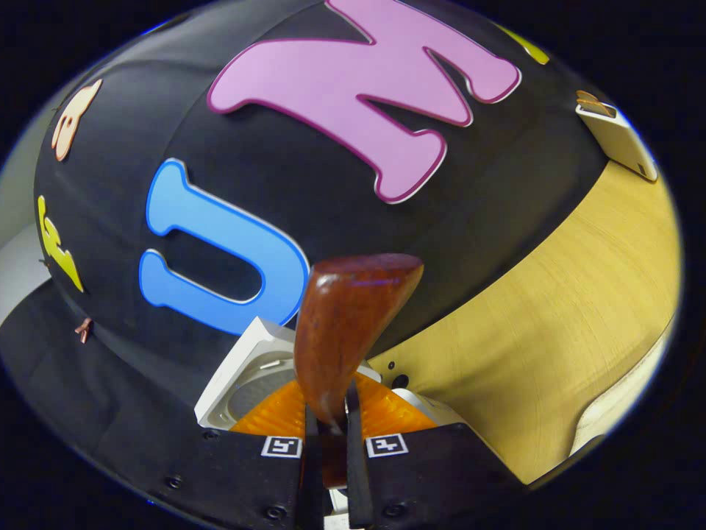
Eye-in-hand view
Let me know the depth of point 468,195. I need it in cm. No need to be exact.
31 cm

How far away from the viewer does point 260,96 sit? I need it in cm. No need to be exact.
18 cm

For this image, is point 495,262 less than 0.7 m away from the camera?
yes

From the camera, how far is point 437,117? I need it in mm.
224 mm

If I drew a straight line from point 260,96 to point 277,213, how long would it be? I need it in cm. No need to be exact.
17 cm

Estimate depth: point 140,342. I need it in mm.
418 mm

